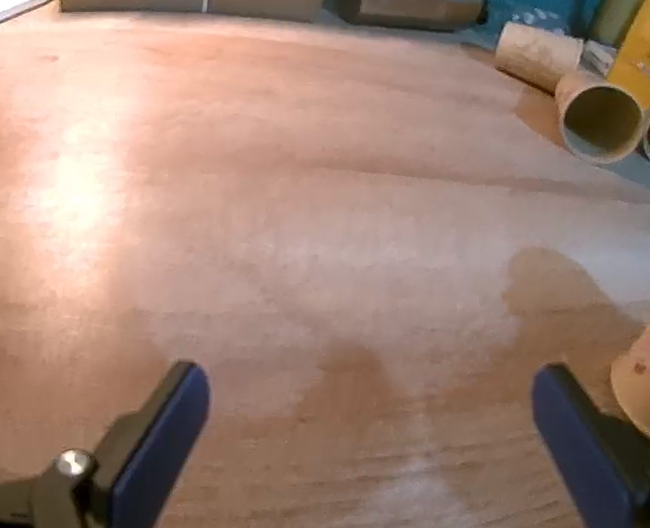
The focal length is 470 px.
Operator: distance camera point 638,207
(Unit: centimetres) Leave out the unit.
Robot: 30.7
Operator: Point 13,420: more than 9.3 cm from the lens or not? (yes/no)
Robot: Yes
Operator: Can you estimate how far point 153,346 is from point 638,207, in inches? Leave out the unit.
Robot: 13.8
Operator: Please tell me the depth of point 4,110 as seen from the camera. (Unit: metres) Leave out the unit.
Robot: 0.230
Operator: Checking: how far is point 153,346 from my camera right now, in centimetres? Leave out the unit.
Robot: 15.9
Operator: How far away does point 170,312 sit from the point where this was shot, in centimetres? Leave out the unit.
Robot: 17.1
